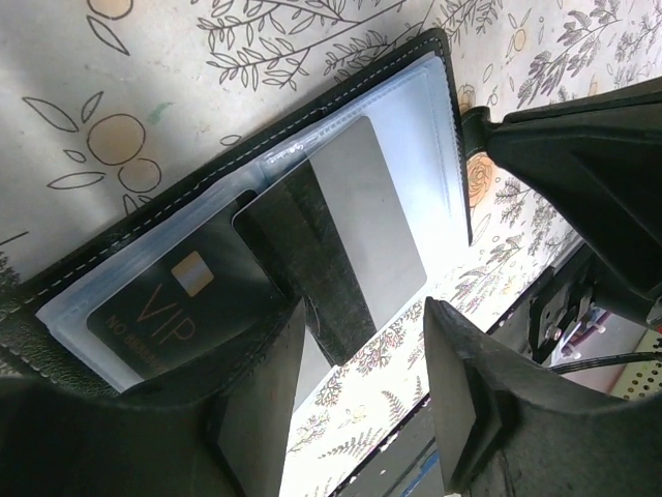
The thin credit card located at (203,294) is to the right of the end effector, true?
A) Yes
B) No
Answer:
B
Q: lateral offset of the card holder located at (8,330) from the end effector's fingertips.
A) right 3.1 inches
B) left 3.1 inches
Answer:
B
